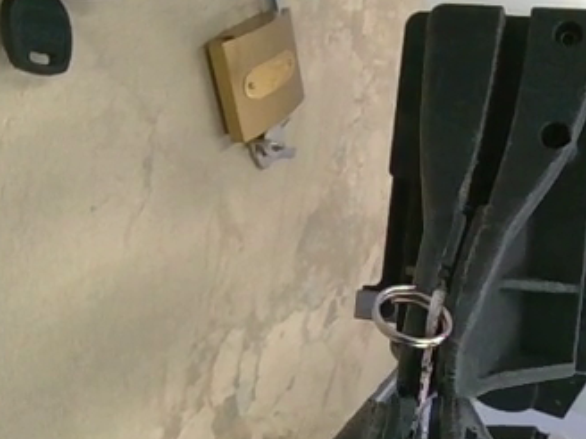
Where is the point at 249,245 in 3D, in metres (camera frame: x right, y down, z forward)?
(-0.022, 0.015, 0.438)

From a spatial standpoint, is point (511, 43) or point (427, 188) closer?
point (427, 188)

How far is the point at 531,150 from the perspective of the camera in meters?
0.18

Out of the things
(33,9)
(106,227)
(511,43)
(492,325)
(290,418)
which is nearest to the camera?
(492,325)

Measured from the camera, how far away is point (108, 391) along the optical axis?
35.3cm

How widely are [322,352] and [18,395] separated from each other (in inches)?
9.74

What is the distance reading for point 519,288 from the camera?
183 millimetres

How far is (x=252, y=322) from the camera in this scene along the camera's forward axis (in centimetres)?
44.9

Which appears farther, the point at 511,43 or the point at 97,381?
the point at 97,381

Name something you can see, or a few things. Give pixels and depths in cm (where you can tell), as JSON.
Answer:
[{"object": "metal ring", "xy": [415, 316]}, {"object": "black key", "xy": [34, 27], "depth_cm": 28.4}]

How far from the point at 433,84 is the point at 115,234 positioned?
187 millimetres

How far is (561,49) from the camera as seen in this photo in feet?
0.66

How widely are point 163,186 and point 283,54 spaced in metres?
0.10

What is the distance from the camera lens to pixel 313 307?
511 mm

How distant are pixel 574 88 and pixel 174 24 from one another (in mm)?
224

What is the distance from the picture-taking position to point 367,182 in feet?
1.85

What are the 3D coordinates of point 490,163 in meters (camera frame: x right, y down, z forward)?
(0.050, -0.014, 0.191)

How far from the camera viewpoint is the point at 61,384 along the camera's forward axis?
330mm
